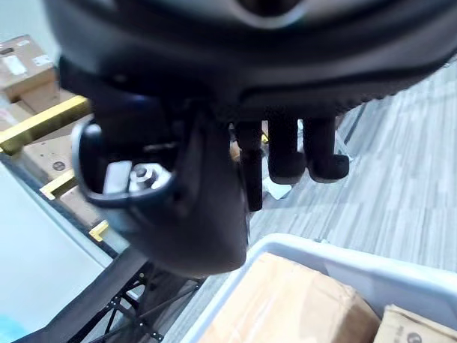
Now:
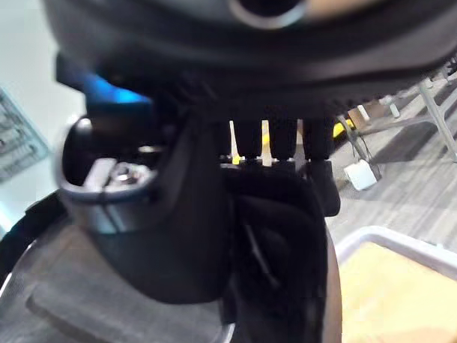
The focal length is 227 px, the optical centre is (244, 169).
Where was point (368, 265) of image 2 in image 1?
[254, 279]
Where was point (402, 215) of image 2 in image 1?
[315, 215]
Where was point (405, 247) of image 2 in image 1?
[287, 250]
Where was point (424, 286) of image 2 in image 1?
[300, 291]
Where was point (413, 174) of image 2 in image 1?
hidden
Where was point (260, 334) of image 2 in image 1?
out of view
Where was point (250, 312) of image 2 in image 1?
out of view
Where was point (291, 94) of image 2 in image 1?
on the gripper
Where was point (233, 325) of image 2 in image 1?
out of view
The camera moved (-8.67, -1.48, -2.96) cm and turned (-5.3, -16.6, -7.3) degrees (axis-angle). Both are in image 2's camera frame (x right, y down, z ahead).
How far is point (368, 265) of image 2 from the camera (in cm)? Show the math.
In image 1: (254, 279)
Lens distortion: small
With the camera's turn undone = (254, 279) rotated by (5.3, 16.6, 7.3) degrees = (307, 263)
Shift in x = 307 - 368 = -61 px
Pixels from centre = 307 - 244 = 63 px
Depth = (focal length × move right - pixels from centre × move ahead) / shift = (227 × (-8.67) - 63 × (-2.96)) / (-61) = (-1968.09 - (-186.48)) / (-61) = -1781.61 / (-61) = 29.2 cm
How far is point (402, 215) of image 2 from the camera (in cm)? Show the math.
In image 1: (315, 215)
Lens distortion: small
With the camera's turn undone = (315, 215) rotated by (5.3, 16.6, 7.3) degrees = (388, 213)
Shift in x = 388 - 402 = -14 px
Pixels from centre = 388 - 244 = 144 px
Depth = (focal length × move right - pixels from centre × move ahead) / shift = (227 × (-8.67) - 144 × (-2.96)) / (-14) = (-1968.09 - (-426.24)) / (-14) = -1541.85 / (-14) = 110.1 cm
